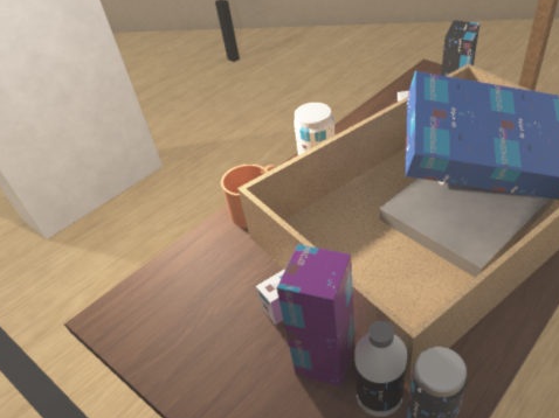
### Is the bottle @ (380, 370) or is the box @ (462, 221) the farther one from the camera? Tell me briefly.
Looks like the box.

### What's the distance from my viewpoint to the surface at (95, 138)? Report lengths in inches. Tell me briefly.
Close to 75.5 inches.

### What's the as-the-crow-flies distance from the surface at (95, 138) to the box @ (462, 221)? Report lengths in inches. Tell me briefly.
About 57.4 inches apart.

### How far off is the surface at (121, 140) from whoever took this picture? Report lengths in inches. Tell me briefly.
Approximately 78.6 inches.

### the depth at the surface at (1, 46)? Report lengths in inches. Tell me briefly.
Around 62.9 inches.

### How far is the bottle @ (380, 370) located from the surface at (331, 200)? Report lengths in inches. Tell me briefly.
They're about 18.0 inches apart.

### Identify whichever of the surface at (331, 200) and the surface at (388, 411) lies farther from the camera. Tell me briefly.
The surface at (331, 200).

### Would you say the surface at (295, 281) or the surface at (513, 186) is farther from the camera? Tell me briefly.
I think the surface at (513, 186).

